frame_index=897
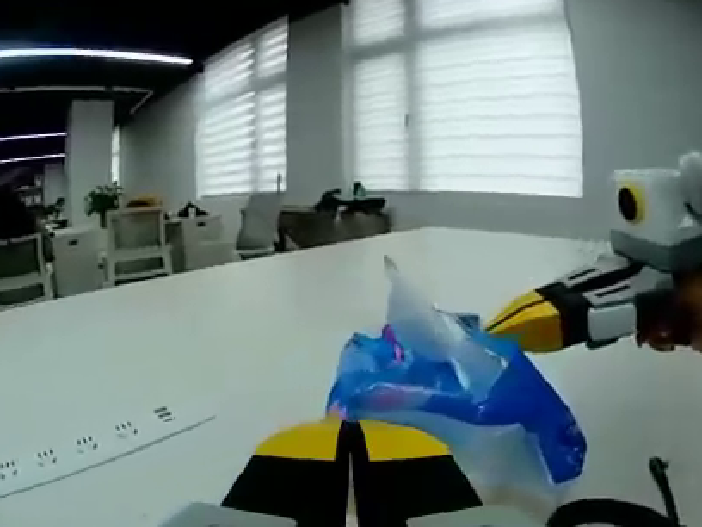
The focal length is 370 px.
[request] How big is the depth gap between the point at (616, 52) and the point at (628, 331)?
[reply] 1.19 meters
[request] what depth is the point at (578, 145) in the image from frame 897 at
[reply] 1.69 meters
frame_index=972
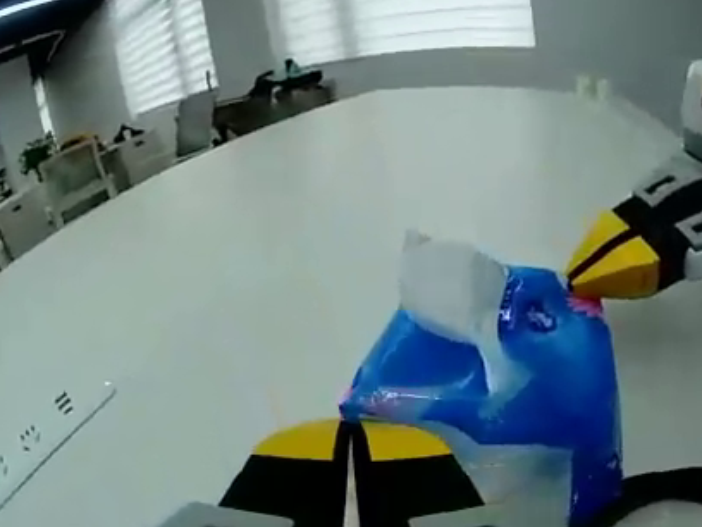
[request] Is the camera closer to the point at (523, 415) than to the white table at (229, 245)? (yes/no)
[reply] yes
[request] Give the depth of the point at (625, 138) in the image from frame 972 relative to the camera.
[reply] 0.54 meters
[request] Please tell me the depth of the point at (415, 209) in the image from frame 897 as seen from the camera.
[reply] 2.41 meters
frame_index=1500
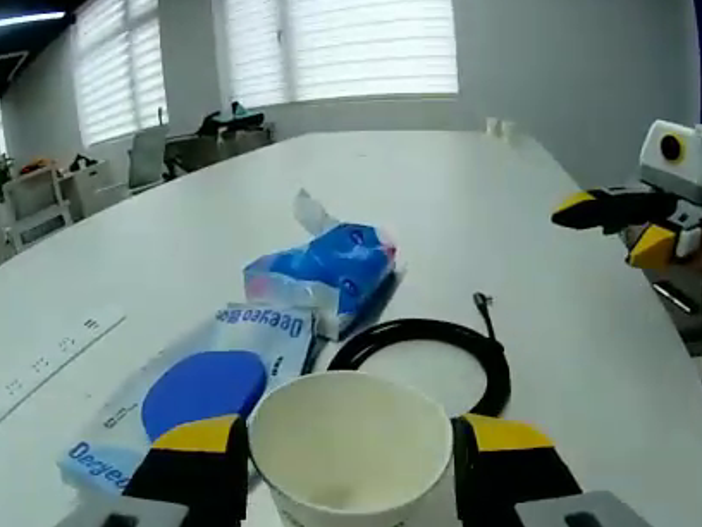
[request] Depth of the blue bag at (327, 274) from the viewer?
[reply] 0.32 meters
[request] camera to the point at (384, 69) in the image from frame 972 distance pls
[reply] 1.95 meters
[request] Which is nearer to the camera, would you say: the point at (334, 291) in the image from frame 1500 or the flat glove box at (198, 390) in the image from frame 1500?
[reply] the flat glove box at (198, 390) in the image from frame 1500
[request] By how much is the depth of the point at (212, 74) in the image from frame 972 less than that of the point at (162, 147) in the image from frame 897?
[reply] 2.02 meters
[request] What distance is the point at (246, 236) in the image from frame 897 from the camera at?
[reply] 2.58 meters
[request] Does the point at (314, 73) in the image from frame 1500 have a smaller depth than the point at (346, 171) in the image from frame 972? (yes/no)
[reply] no
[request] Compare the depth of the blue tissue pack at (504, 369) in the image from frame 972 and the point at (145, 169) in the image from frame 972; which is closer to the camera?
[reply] the blue tissue pack at (504, 369) in the image from frame 972
